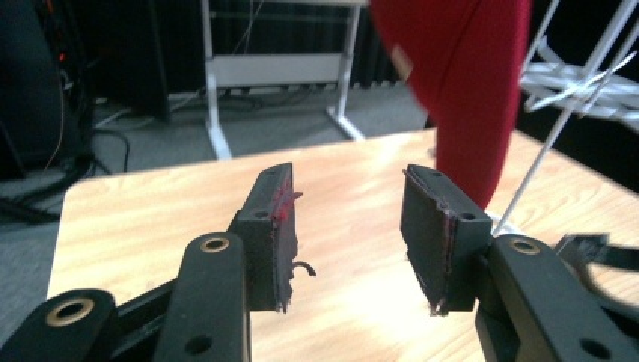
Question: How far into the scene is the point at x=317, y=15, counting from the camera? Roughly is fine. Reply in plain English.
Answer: Estimated at 183 cm.

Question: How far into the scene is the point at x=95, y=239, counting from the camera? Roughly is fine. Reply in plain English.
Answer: Estimated at 34 cm.

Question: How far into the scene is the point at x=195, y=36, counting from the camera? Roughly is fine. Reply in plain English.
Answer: Estimated at 181 cm.

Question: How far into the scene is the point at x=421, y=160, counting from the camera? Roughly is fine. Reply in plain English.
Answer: Estimated at 55 cm.

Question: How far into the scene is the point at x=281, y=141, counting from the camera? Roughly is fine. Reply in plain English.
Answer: Estimated at 175 cm.

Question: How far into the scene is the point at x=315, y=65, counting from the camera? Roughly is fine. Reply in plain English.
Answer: Estimated at 174 cm.

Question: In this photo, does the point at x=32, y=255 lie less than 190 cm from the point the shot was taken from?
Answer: Yes

